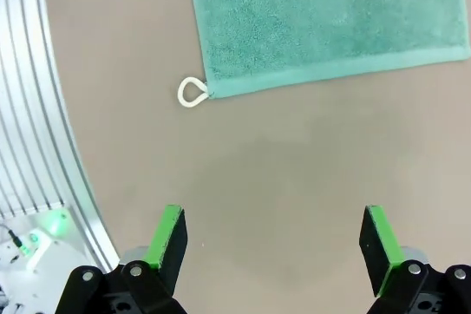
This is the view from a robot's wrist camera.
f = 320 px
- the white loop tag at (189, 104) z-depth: 0.304 m
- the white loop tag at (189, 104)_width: 0.028 m
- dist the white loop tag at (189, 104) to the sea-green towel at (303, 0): 0.155 m
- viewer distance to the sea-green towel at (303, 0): 0.297 m
